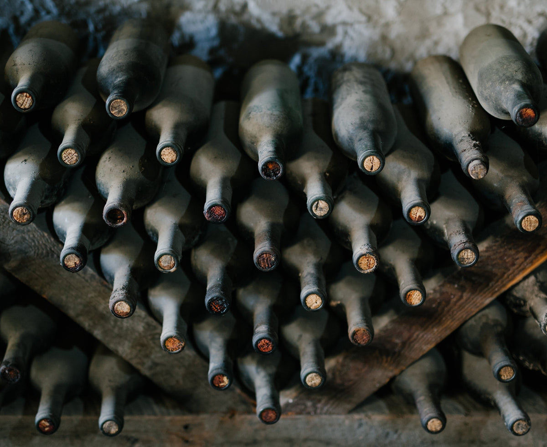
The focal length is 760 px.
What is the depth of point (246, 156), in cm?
98.8
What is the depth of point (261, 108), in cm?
97.2
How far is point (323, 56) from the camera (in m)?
1.217
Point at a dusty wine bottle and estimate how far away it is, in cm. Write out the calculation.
Pixel: (451, 113)
Edge pixels: (425, 57), (481, 177)
Size in pixels = √((481 - 425)² + (177 - 57)²) = 132 px
Physical size ≈ 17.0 cm
Distance = focal length × physical size / size in pixels = 760 × 17.0 / 132 = 97.9 cm
